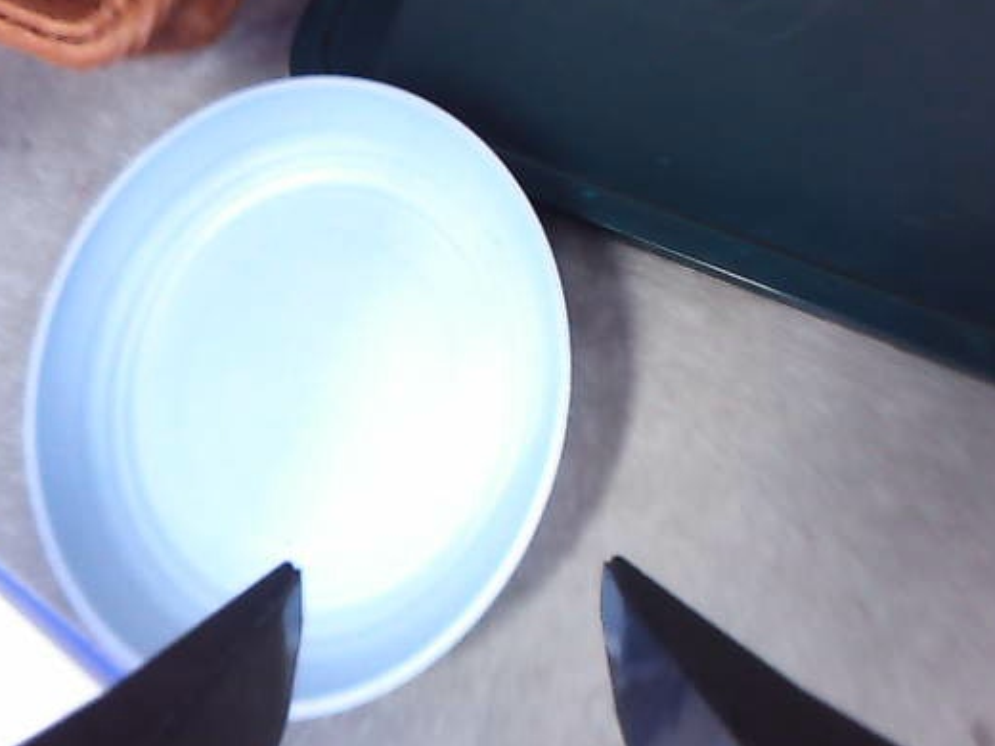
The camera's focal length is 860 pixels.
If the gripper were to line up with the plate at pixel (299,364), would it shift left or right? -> left
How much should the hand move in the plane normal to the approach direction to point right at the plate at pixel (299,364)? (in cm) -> left: 5.2 / down: 3.1
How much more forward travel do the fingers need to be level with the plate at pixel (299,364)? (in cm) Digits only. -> 17.5
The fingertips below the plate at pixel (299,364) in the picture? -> yes
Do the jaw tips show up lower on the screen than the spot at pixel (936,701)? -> no
